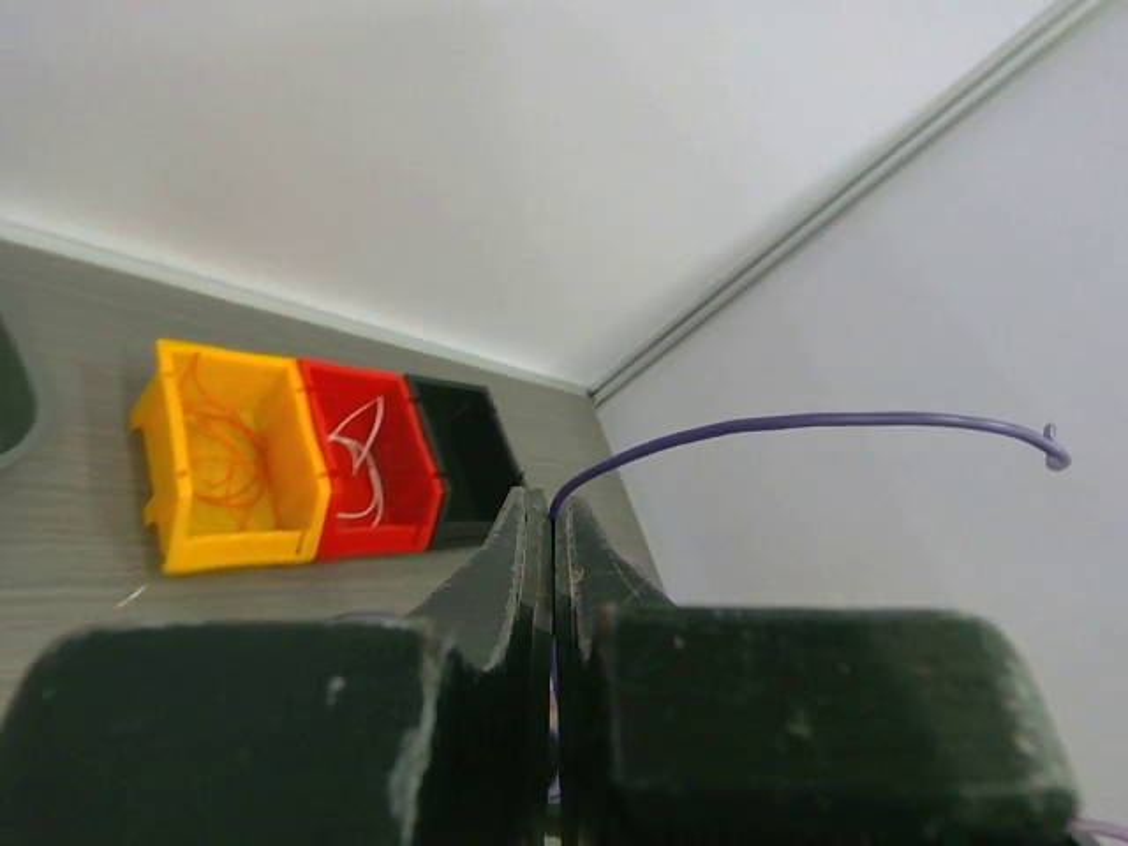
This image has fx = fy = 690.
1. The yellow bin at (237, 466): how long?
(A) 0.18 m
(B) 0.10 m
(A)
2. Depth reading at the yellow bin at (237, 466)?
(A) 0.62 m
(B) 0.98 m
(A)
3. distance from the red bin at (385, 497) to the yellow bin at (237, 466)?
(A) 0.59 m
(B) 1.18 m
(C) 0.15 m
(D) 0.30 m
(C)
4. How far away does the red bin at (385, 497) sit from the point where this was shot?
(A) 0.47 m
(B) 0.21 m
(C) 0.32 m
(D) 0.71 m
(D)
